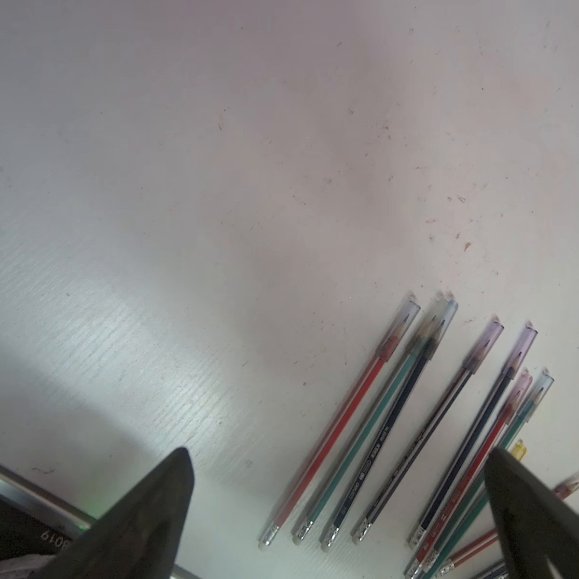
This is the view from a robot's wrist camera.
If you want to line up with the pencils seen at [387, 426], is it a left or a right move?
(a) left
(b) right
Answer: b
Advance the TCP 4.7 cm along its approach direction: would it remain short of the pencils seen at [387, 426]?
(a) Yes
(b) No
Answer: a
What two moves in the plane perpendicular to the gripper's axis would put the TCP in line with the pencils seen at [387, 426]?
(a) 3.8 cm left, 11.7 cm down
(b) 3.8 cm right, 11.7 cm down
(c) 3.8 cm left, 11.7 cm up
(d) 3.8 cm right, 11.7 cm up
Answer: b
